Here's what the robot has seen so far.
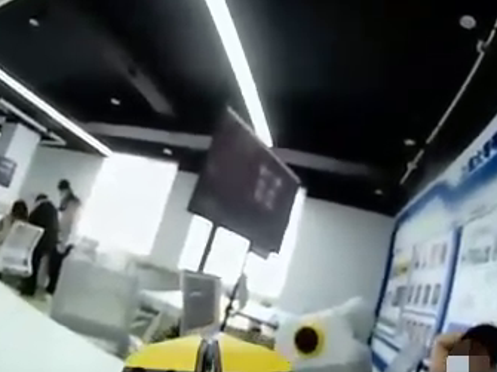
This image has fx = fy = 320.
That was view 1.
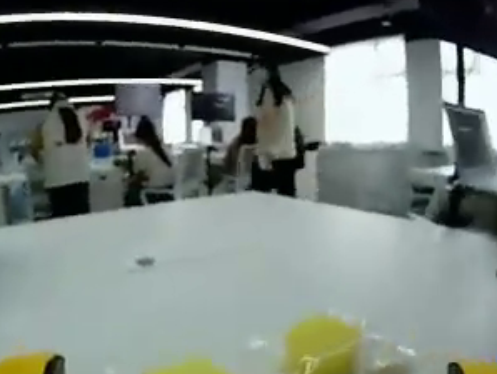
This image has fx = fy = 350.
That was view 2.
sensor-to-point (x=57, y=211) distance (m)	2.5
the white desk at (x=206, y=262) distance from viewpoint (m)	0.7
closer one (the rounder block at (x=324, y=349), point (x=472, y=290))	rounder block at (x=324, y=349)
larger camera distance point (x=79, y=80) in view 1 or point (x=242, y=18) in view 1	point (x=79, y=80) in view 1
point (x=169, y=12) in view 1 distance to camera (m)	2.1
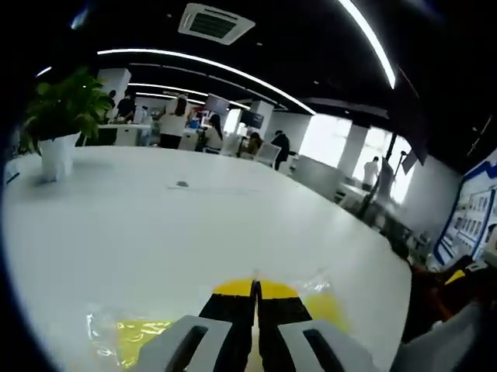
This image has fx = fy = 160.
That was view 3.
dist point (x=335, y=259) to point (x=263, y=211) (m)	0.2
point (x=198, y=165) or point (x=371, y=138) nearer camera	point (x=198, y=165)
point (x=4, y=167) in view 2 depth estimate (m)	4.5
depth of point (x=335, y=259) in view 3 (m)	0.3
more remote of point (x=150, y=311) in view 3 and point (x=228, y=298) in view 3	point (x=150, y=311) in view 3
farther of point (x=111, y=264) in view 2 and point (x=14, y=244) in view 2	point (x=14, y=244) in view 2
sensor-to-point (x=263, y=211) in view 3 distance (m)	0.4
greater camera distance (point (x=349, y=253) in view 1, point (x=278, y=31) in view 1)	point (x=349, y=253) in view 1
